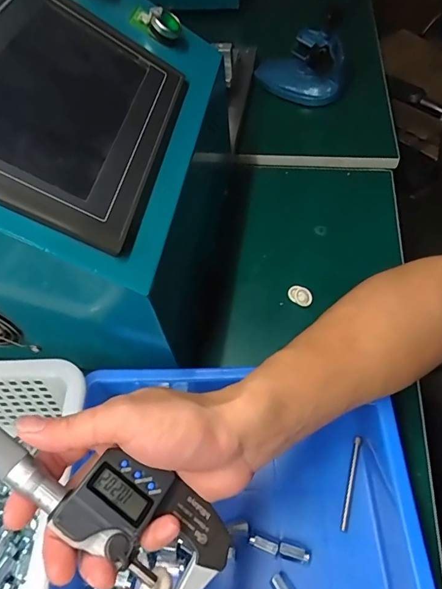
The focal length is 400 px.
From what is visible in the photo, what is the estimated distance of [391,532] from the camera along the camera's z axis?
0.309 meters

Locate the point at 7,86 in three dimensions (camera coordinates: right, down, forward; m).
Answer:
(-0.137, -0.134, 0.255)

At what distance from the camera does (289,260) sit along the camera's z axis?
0.465 metres

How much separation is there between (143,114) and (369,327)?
0.231 meters

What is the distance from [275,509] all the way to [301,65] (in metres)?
0.594

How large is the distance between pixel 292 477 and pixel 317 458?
0.086 feet

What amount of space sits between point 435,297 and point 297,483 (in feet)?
0.607

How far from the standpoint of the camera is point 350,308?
0.958ft

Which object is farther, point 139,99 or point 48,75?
point 139,99

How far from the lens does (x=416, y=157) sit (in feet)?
3.268

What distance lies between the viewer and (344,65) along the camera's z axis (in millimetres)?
600

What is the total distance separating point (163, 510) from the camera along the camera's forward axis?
0.764 ft

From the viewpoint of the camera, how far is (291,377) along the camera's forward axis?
24.8 cm

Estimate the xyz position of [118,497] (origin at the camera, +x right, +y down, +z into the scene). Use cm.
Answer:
(-5.5, 10.8, 22.0)

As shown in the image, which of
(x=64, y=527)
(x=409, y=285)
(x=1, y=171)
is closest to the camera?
(x=64, y=527)

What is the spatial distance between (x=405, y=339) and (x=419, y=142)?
850mm

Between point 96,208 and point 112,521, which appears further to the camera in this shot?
point 96,208

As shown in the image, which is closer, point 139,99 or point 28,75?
point 28,75

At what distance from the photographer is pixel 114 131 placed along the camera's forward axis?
0.282m

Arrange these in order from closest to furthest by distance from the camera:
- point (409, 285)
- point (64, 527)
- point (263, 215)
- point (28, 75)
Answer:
point (64, 527)
point (28, 75)
point (409, 285)
point (263, 215)

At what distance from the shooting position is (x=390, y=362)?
275 mm

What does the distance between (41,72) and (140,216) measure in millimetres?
120

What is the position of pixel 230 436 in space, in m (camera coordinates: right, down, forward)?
(0.005, 0.075, 0.217)
